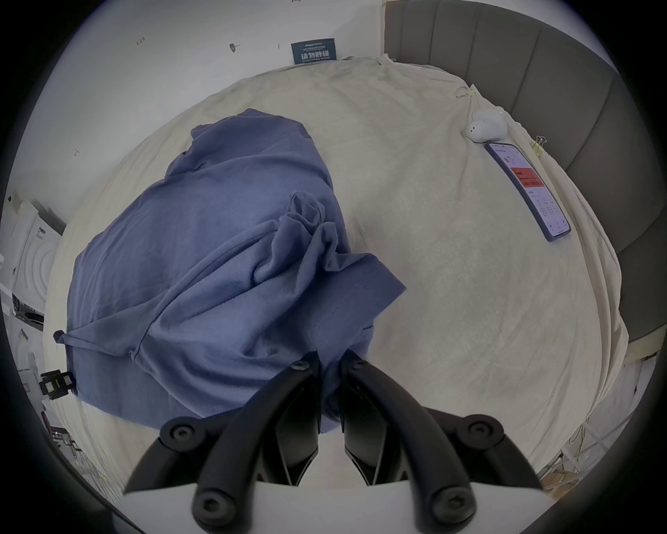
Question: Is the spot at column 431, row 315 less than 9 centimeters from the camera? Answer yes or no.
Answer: No

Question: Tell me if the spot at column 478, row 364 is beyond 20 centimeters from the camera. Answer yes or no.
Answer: No

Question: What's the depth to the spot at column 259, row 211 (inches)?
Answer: 6.5 inches

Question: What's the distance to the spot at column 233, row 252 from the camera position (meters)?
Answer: 0.153 meters

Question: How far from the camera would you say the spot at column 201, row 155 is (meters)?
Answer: 0.193 meters

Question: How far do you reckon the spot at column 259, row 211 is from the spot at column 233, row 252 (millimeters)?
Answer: 43 millimeters

